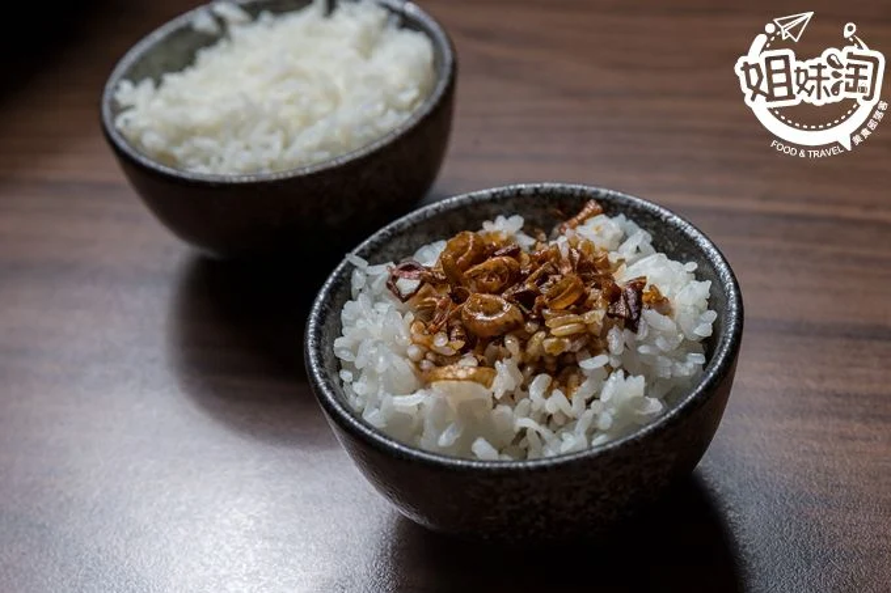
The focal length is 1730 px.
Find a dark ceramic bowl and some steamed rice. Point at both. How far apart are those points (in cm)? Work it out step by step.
Dark ceramic bowl: pixel (549, 478), depth ≈ 42.7 cm
Steamed rice: pixel (512, 393), depth ≈ 45.5 cm
Gap in the image plane ≈ 2.1 cm
Depth gap = 45.5 - 42.7 = 2.8 cm
Total distance = √(gap in the image plane² + depth gap²) = √(2.1² + 2.8²) = 3.5 cm
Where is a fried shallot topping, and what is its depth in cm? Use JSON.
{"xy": [518, 303], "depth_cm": 47.0}
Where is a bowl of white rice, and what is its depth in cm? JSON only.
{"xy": [526, 356], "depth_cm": 46.0}
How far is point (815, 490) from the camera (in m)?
0.488
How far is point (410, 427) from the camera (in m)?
0.453
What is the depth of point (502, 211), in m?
0.520
